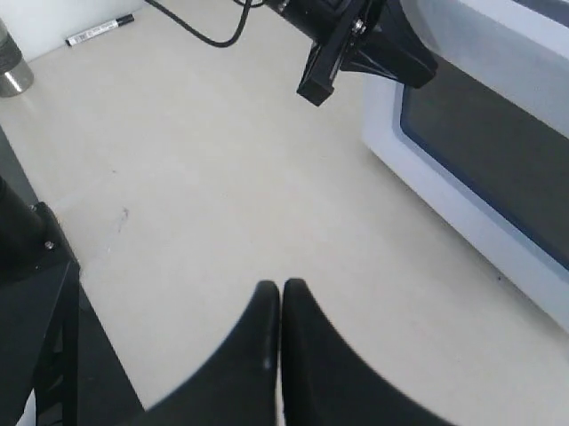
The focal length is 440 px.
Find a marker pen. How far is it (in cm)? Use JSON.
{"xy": [100, 29], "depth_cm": 87.7}
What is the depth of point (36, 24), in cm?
81.6
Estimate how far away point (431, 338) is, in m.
0.43
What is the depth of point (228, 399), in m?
0.07
